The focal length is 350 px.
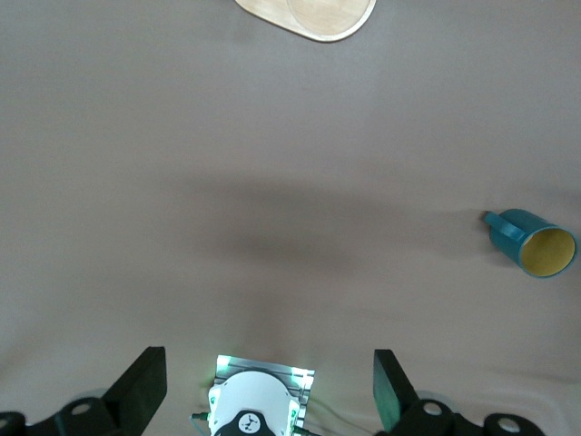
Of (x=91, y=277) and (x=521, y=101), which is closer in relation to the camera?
(x=521, y=101)

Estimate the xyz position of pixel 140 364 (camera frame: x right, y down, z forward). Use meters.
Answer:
(-0.057, 0.054, 0.131)

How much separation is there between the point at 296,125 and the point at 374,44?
16.0 centimetres

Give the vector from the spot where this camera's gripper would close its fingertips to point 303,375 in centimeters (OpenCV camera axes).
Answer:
(3.1, 24.7, 54.1)

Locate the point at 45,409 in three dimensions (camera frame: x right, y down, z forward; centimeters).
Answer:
(-54.0, 40.9, 76.2)

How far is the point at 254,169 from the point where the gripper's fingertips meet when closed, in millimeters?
434

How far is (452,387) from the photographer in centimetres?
70.2

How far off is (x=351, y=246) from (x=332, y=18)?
351 mm

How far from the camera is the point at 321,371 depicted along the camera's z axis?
70.0 cm

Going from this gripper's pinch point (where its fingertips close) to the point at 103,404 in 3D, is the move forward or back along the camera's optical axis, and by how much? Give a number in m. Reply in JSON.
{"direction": "back", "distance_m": 0.057}

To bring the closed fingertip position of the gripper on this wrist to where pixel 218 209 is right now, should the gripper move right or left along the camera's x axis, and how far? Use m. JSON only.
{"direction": "left", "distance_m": 0.116}

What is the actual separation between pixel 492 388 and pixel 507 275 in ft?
0.833

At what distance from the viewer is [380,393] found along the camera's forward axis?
13.8 cm

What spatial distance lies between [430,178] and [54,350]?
0.793m

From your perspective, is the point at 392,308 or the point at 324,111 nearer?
the point at 324,111

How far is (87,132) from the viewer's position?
559 millimetres

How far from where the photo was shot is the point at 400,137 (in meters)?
0.544

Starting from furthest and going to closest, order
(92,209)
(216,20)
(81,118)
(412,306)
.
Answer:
(412,306)
(92,209)
(81,118)
(216,20)

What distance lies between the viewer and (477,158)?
551 mm

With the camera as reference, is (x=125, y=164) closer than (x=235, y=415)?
Yes

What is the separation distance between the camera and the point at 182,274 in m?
0.639

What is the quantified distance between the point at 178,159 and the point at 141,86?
0.394 feet

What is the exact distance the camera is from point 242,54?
51.3 cm

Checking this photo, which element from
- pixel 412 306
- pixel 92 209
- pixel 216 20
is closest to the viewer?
pixel 216 20

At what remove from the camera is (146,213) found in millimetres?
601

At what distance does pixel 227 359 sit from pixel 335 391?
23.0 centimetres

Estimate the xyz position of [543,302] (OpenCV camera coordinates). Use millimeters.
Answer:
(453, 147, 631)
